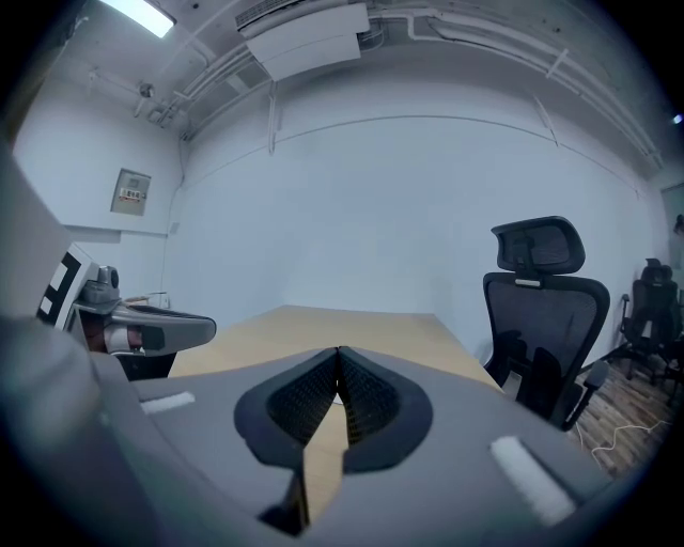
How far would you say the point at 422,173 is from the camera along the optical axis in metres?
0.887

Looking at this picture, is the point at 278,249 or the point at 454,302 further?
the point at 278,249

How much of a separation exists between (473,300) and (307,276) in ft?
3.563

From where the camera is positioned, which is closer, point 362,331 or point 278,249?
point 362,331

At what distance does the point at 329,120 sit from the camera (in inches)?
41.12

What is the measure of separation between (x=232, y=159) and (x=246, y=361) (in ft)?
6.170

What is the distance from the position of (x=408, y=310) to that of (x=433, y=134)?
1.242 meters

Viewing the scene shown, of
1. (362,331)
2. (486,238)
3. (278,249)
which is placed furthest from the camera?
(278,249)

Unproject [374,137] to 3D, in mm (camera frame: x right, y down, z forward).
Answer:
(245, -958, 959)

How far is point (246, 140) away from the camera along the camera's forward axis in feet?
4.154

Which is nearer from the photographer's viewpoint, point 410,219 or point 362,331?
point 362,331

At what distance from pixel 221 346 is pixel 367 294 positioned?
2.593ft

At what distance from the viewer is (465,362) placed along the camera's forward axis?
38.5 cm

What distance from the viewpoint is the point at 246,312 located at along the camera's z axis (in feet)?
4.036

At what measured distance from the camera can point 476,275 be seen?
32.15 inches

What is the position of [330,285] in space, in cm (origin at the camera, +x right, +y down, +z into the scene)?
(-6.4, 10.1, 103.9)

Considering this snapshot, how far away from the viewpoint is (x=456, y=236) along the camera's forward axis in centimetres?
84.5

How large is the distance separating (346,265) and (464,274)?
730 mm

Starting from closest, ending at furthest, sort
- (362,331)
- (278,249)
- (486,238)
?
1. (362,331)
2. (486,238)
3. (278,249)

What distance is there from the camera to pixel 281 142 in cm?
115.0

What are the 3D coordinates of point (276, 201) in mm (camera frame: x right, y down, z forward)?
(-496, -532, 1146)

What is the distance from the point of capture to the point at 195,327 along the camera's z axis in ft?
0.403

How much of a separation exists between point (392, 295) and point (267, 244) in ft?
3.167
